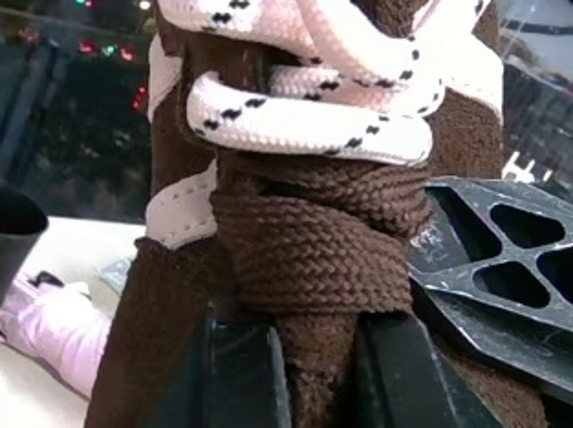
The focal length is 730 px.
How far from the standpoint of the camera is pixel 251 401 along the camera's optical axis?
0.066 meters

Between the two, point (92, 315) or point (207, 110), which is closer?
point (207, 110)

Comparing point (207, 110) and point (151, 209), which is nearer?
point (207, 110)

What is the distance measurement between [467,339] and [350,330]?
0.025 m

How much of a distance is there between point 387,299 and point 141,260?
0.162 ft

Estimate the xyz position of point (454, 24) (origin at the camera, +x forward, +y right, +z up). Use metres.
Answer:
(0.086, 0.019, 0.022)

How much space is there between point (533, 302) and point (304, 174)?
44 millimetres

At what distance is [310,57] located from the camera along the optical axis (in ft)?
0.268

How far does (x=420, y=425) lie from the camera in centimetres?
6.5

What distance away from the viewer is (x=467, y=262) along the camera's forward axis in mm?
103

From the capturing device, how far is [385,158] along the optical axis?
80mm

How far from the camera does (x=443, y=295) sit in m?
0.096

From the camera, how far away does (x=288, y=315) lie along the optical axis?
76mm

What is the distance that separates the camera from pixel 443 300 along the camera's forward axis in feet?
0.316

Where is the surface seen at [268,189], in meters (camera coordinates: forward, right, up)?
(0.081, -0.002, 0.003)

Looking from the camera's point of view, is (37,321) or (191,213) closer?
(191,213)

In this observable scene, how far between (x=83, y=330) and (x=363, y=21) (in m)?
0.398

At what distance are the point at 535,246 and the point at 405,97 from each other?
0.140 ft

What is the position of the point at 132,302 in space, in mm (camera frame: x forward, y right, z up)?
(115, -25, -14)

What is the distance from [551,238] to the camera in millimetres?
111

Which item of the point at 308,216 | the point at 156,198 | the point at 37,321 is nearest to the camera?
the point at 308,216

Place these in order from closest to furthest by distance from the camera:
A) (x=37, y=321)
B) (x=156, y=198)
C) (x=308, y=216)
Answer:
(x=308, y=216) → (x=156, y=198) → (x=37, y=321)
